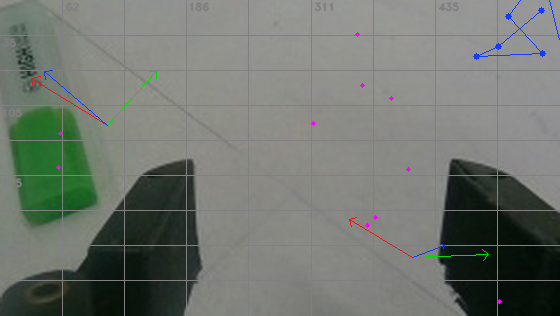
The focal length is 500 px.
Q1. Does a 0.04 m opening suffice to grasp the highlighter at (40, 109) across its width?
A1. yes

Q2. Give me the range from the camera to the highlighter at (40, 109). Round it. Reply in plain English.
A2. The highlighter at (40, 109) appears at a camera distance of 0.19 m.

